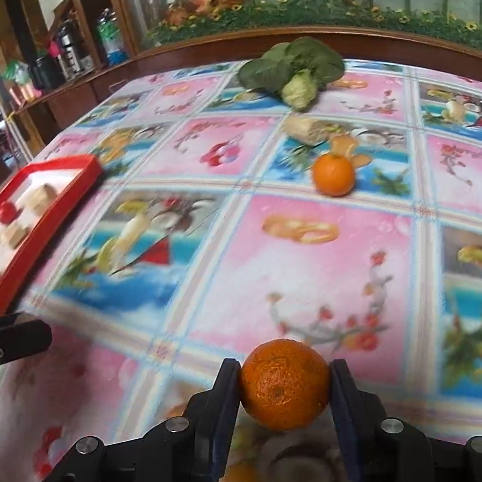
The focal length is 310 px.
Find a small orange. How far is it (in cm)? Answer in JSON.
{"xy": [331, 172], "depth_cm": 20.5}
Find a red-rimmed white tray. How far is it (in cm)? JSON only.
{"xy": [55, 174], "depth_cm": 30.3}
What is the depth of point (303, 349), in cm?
11.4
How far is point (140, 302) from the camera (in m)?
0.19
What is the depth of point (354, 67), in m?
0.36
